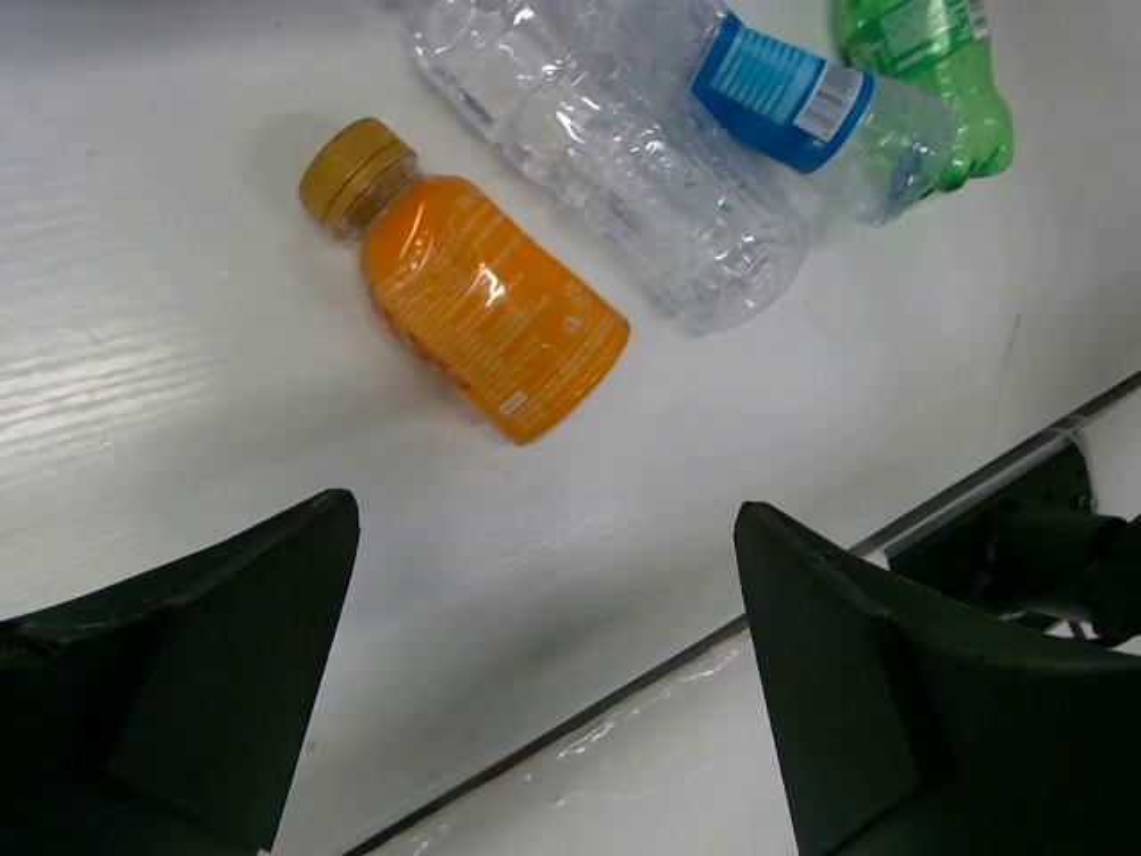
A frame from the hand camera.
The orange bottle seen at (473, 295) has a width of 5.3 cm.
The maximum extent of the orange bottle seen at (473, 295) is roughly 11.6 cm.
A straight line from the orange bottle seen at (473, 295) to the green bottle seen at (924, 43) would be 26.8 cm long.
